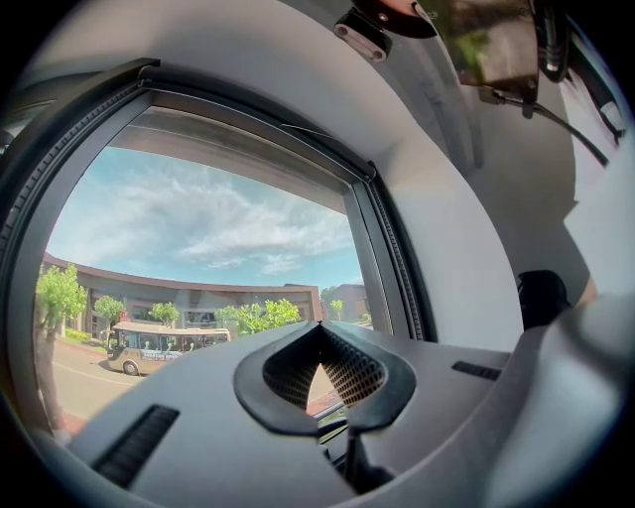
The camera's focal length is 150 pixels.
A string stretched from point (380, 152) to point (214, 157) would measure 0.598 m.
Point (352, 157) sits 0.477 m from the camera.
Point (354, 113) appears at a camera distance of 0.374 m.
From the viewpoint of this photo, point (214, 157) is 0.354 m away.
